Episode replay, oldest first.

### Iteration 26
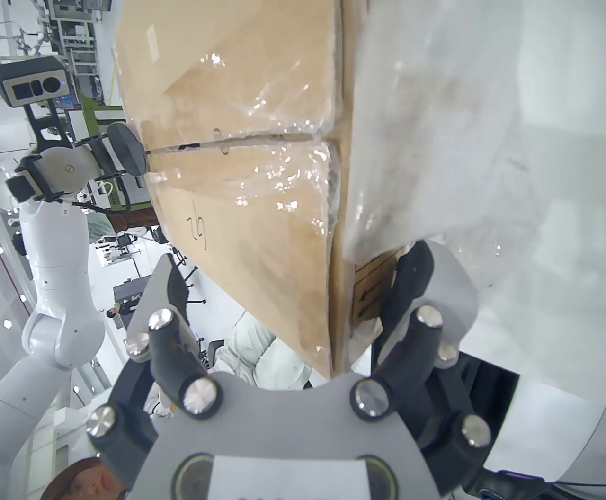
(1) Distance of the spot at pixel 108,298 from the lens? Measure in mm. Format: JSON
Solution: {"result_mm": 5172}
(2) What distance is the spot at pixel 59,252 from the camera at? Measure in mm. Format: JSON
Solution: {"result_mm": 352}
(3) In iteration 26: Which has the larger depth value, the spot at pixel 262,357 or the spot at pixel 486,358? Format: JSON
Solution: {"result": "spot at pixel 262,357"}

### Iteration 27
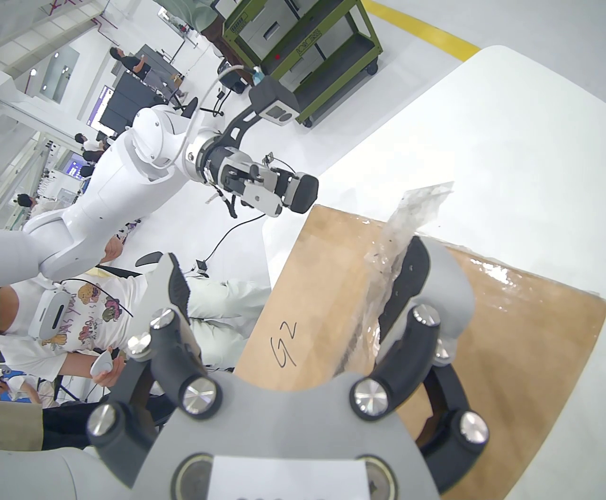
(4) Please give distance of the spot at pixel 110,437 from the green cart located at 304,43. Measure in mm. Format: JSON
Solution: {"result_mm": 1644}
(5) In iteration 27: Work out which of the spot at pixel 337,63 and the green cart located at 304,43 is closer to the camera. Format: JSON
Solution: {"result": "green cart located at 304,43"}
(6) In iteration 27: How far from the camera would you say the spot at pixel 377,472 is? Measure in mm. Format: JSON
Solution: {"result_mm": 45}
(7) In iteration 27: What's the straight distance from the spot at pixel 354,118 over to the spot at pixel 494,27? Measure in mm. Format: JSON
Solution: {"result_mm": 833}
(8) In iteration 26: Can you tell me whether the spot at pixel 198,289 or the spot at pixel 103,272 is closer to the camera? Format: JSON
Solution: {"result": "spot at pixel 198,289"}
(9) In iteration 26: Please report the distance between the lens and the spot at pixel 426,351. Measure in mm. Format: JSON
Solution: {"result_mm": 63}
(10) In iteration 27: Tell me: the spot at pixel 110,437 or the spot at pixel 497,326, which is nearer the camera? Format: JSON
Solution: {"result": "spot at pixel 110,437"}
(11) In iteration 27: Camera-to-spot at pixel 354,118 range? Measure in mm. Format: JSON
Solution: {"result_mm": 1375}
